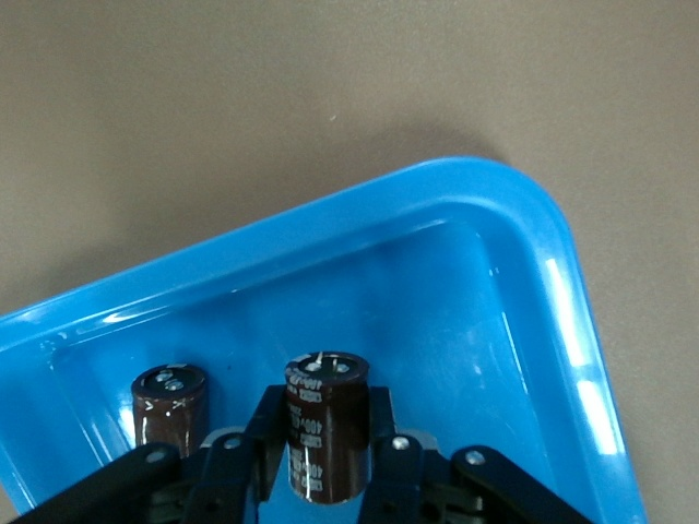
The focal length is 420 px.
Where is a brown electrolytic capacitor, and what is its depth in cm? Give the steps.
Position in the image: (326, 382)
Endpoints: (327, 353), (327, 503)
Size in pixels = 503 - 353 = 150 px
True size: about 4.9 cm
Depth = focal length * true size / size in pixels = 420 * 4.9 / 150 = 13.7 cm
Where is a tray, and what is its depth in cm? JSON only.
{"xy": [435, 270], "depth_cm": 16.5}
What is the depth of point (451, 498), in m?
0.10
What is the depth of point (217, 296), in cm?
18.4
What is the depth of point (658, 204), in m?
0.15
